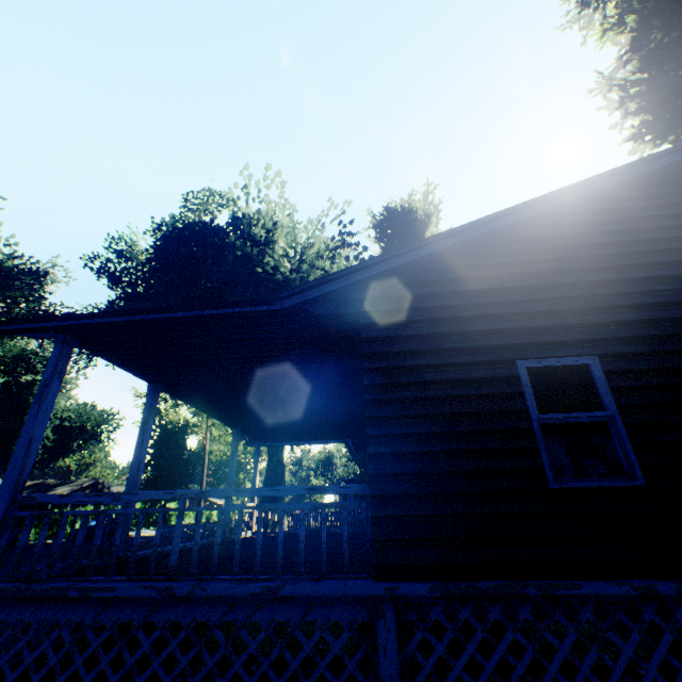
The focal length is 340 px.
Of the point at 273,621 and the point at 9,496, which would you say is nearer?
the point at 273,621

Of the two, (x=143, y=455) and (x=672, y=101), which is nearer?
(x=143, y=455)

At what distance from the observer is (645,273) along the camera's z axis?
16.5 feet

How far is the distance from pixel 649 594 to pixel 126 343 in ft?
25.3

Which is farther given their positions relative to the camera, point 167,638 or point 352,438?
point 352,438

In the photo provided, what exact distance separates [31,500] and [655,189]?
10543mm

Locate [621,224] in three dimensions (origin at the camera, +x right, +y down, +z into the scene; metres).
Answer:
(4.48, -1.86, 5.45)

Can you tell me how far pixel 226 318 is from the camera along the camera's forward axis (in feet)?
16.5

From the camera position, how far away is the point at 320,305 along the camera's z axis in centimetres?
520

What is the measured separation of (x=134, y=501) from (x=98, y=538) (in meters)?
2.94

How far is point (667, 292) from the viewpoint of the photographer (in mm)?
4852

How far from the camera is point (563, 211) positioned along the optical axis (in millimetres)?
5539

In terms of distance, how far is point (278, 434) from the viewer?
13.4m

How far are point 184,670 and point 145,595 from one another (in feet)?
2.87

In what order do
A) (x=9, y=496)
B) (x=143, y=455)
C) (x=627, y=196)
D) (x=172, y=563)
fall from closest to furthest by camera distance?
(x=172, y=563)
(x=9, y=496)
(x=627, y=196)
(x=143, y=455)

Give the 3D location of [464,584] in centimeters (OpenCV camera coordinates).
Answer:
(128, 254, 355)

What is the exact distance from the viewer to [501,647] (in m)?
3.45

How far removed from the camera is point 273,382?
795 cm

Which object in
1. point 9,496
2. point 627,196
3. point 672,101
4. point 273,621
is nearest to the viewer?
point 273,621

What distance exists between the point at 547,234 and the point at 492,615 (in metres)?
5.27

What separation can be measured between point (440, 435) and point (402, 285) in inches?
92.5

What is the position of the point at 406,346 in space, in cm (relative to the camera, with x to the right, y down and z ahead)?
(94, 8, 491)

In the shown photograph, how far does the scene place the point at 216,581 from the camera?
398 centimetres
